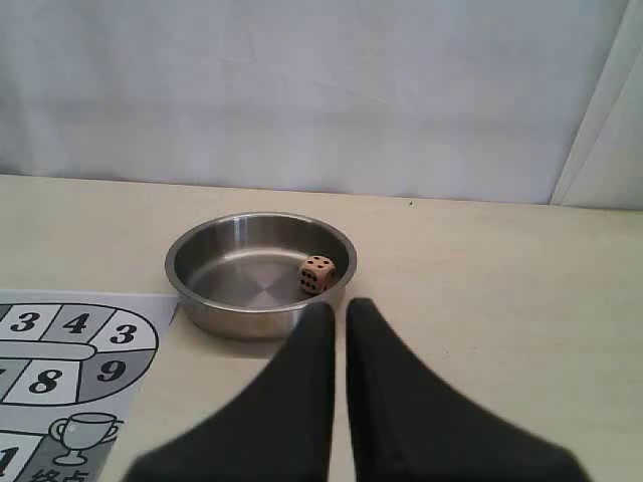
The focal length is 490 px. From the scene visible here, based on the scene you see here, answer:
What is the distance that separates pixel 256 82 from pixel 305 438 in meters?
0.616

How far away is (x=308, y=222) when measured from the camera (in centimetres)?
53.5

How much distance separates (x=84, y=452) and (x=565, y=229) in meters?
0.580

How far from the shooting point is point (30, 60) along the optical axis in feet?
2.092

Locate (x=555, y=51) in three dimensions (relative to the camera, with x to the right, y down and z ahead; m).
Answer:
(0.280, -0.202, 0.596)

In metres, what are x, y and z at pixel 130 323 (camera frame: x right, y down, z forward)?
(-0.169, 0.091, 0.442)

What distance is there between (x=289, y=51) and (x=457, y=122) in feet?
0.767

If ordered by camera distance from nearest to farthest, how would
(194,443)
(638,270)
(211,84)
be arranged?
1. (194,443)
2. (638,270)
3. (211,84)

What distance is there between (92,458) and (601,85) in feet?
2.132

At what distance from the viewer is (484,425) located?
0.064 meters

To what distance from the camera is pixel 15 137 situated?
695mm

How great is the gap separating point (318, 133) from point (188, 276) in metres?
0.291

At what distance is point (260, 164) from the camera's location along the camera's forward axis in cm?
69.6

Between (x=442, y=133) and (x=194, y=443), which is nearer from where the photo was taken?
(x=194, y=443)

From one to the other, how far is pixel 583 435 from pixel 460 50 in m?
0.435

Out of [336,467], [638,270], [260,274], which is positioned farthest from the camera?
[638,270]

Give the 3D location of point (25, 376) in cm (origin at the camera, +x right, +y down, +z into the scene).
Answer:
(-22.7, 11.9, 38.4)

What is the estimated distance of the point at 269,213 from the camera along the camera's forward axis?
21.44 inches

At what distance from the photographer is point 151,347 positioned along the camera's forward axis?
0.417 meters

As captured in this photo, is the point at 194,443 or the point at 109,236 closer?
the point at 194,443

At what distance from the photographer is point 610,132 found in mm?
638

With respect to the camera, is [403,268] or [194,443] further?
[403,268]

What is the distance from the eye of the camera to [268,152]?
68.6 centimetres
